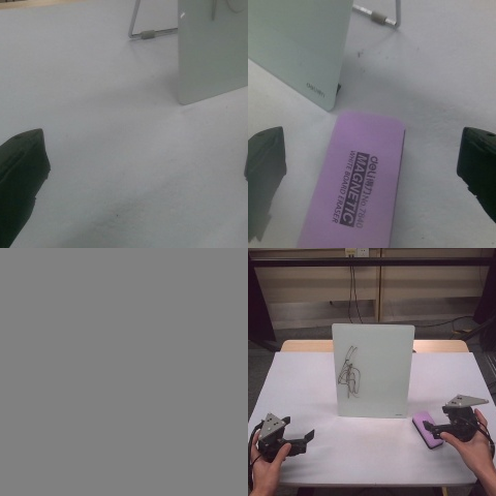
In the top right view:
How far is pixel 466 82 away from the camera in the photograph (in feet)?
0.744

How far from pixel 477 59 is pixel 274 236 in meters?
0.247

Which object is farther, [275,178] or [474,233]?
[474,233]

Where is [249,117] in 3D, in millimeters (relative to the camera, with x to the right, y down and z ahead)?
(-111, -6, 194)

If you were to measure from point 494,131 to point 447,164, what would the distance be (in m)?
0.054

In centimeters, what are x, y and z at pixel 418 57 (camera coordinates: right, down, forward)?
(4.9, -7.0, 24.2)

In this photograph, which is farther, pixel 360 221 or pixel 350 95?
pixel 350 95

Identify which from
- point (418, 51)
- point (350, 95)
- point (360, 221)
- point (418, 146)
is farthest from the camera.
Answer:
point (418, 51)

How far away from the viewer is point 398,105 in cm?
20.8

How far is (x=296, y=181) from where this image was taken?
0.547 feet

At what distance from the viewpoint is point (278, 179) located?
91 mm

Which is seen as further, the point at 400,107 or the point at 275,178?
the point at 400,107

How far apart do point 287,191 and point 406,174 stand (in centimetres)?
9.1

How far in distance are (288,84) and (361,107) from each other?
0.249 feet

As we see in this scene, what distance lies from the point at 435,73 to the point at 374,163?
0.419 feet

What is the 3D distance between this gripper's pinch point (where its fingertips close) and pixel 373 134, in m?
0.047

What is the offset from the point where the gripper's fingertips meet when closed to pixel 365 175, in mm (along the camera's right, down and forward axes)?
(-3, 26, 31)

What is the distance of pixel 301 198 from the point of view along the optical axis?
0.527 ft

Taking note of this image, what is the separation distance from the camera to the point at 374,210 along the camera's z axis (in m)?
0.133

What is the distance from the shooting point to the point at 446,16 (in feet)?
0.920

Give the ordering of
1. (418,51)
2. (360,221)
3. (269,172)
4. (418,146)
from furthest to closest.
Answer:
(418,51)
(418,146)
(360,221)
(269,172)

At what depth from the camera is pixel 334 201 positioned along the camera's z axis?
0.134 metres

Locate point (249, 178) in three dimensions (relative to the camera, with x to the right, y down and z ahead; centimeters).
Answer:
(-3.7, 1.7, 6.5)

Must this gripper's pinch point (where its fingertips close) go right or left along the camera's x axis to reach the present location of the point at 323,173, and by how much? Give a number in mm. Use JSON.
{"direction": "left", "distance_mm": 29}

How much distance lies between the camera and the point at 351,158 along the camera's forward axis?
14.9 centimetres

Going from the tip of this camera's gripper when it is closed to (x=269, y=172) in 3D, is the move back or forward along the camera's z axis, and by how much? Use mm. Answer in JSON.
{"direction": "back", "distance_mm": 32}

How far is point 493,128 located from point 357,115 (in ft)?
0.390
